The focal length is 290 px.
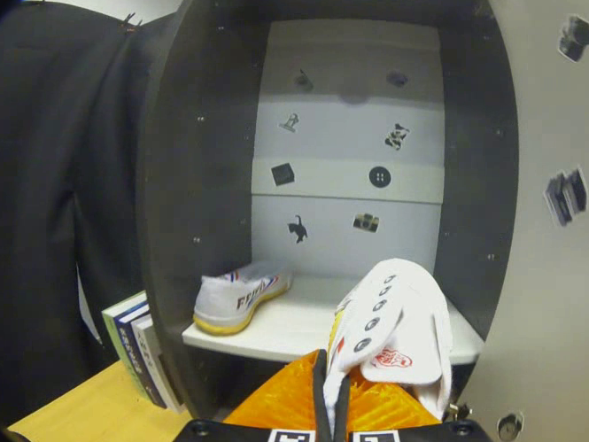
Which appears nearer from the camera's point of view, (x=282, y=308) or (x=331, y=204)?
(x=282, y=308)

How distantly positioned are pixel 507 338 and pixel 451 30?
0.54 metres

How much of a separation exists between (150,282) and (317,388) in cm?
21.4

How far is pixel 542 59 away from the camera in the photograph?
0.13m

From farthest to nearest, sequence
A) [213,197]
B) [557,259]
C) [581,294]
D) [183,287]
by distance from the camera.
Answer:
[213,197]
[183,287]
[557,259]
[581,294]

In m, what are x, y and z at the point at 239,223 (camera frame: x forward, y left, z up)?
(0.465, 0.089, -0.004)

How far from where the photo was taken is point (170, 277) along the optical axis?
0.28 metres

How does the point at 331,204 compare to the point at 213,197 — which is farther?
the point at 331,204

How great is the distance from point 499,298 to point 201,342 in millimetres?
302

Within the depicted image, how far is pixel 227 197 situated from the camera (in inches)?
16.40

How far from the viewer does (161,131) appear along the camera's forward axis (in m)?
0.25

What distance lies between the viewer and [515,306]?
185 mm

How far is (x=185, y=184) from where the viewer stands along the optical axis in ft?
1.00

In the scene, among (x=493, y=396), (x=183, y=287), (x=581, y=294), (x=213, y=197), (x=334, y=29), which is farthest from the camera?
(x=334, y=29)

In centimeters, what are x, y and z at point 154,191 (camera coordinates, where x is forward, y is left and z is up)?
(25.4, 13.4, 3.3)

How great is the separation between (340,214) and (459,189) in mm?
202

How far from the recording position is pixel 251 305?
30.5 cm

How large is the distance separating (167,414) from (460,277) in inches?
23.79

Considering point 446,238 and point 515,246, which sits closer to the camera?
point 515,246

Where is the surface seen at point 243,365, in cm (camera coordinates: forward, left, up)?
(44.4, 9.9, -28.4)

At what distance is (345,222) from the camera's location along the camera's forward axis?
1.598 feet

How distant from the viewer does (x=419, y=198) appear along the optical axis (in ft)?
1.51

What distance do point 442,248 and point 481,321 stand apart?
19.7 centimetres
